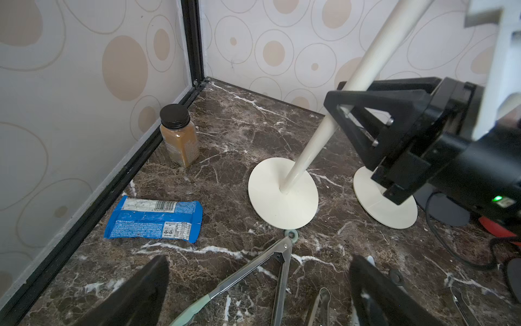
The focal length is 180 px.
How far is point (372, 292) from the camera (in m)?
0.076
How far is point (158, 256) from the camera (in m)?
0.092
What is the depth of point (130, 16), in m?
0.313
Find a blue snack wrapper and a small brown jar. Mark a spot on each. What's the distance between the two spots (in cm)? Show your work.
Blue snack wrapper: pixel (140, 218), depth ≈ 27.9 cm
Small brown jar: pixel (178, 128), depth ≈ 28.3 cm
Offset across the image ≈ 14.1 cm
Depth offset = 28.3 - 27.9 = 0.4 cm
Distance = √(offset across the image² + depth offset²) = √(14.1² + 0.4²) = 14.1 cm
